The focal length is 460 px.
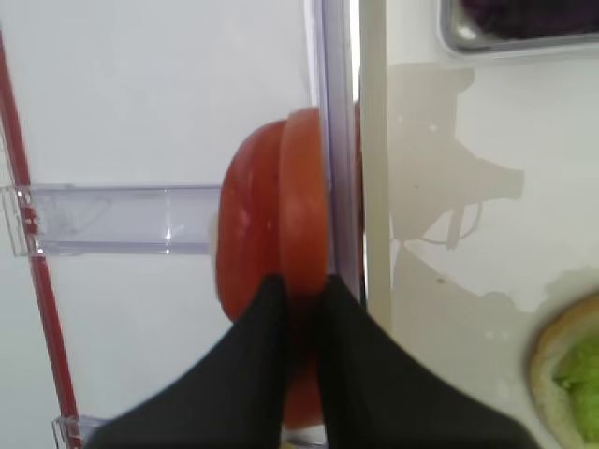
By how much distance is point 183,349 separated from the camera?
247 millimetres

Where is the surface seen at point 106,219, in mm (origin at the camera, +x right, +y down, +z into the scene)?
(-100, 9, 238)

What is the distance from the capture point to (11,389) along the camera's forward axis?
0.285 metres

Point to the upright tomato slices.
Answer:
(272,271)

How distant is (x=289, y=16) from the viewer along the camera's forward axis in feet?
0.623

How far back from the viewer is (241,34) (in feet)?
0.645

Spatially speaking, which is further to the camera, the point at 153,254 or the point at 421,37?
the point at 153,254

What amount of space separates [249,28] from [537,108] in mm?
119

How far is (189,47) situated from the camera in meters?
0.204

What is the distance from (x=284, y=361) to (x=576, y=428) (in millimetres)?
155

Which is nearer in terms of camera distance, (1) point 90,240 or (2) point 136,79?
(2) point 136,79

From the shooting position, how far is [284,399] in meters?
0.104

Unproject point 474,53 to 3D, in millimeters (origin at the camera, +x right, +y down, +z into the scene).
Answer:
(66, -56, 175)

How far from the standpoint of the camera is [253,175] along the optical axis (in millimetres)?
144

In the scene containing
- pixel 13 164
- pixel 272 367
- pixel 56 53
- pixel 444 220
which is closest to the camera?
pixel 272 367

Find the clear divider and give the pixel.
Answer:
[336,140]

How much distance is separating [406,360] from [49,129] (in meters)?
0.221

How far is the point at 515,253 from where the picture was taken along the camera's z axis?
0.191 metres

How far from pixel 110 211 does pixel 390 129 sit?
146mm
